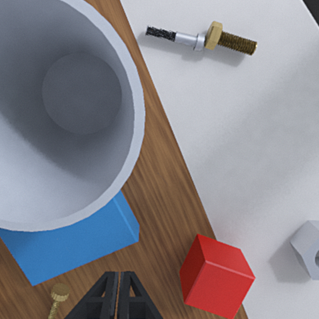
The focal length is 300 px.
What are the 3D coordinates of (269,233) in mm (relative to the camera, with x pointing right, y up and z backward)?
(72, -48, -207)

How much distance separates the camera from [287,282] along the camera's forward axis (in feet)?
0.713

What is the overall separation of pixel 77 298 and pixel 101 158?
13.5 centimetres

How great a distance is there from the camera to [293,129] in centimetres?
18.8

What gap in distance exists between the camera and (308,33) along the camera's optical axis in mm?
173

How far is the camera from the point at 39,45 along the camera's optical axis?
0.441 feet

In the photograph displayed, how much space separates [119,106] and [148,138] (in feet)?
0.087

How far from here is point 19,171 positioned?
0.122m

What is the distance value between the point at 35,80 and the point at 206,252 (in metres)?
0.139

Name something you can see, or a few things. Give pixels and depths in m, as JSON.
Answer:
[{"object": "block", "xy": [73, 241], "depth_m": 0.178}, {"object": "bolt", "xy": [58, 296], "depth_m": 0.200}, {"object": "cup", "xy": [17, 102], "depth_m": 0.146}]

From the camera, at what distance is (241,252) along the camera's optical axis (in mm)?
203

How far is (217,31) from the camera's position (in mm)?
159

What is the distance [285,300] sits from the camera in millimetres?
222

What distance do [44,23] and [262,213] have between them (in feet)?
0.547

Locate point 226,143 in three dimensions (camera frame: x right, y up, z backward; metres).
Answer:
(0.040, 0.010, -0.189)
